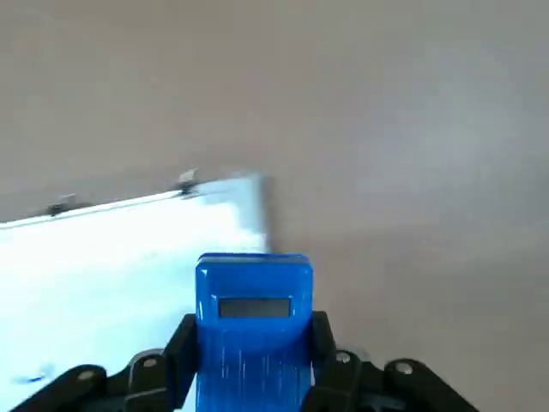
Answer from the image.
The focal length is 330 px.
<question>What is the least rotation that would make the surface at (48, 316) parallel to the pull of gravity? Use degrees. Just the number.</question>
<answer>89</answer>
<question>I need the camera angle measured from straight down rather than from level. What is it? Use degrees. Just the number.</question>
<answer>8</answer>
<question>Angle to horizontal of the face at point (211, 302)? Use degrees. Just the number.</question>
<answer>2</answer>
